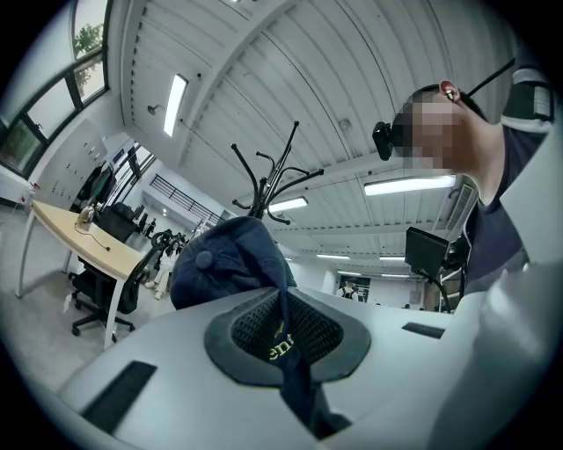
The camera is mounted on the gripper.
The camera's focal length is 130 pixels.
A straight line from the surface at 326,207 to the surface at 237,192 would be 2.296 m long.
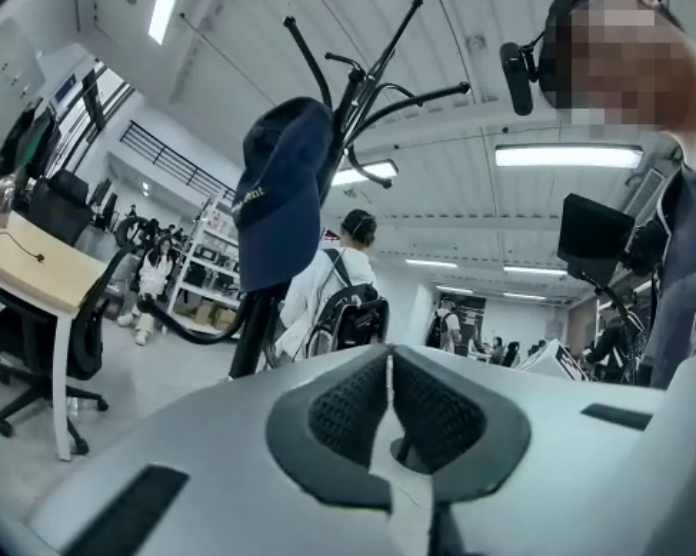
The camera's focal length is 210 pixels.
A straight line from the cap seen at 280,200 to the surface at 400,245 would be 4.841 m long.
